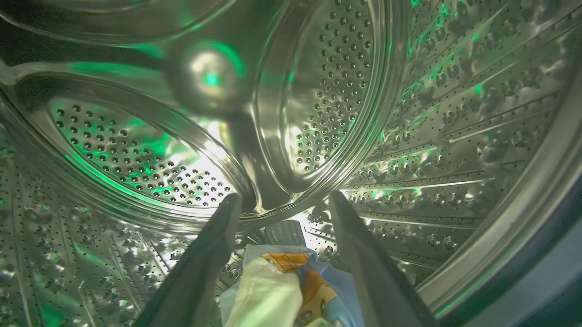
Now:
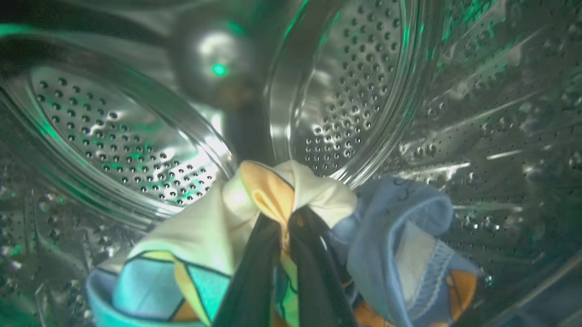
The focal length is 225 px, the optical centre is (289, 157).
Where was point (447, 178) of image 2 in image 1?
[420, 161]
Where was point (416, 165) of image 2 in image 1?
[395, 151]
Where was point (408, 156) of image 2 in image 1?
[388, 144]
